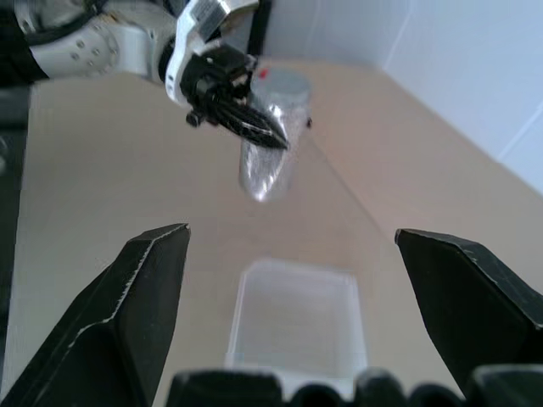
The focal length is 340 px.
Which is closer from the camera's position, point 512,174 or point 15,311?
point 15,311

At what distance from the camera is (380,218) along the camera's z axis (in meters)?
0.461

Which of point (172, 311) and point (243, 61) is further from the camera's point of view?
point (243, 61)

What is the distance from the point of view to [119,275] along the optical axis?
67 mm

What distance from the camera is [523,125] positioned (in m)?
0.611

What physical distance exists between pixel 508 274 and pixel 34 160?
1.500 ft

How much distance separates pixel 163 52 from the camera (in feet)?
0.930

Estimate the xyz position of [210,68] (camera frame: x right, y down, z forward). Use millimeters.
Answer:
(-46, -108, 270)

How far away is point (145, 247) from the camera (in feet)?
0.243

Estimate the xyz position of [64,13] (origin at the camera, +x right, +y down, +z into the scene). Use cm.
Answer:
(-16.1, -14.8, 26.2)

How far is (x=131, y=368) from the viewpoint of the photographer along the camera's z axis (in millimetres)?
63

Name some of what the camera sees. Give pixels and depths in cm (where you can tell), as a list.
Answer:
- shallow translucent box [297,318]
- jar [265,171]: 30.9 cm

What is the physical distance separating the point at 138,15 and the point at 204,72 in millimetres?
76

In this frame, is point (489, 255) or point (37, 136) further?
point (37, 136)

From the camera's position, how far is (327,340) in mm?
305

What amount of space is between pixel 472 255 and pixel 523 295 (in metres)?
0.012

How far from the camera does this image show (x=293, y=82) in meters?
0.273
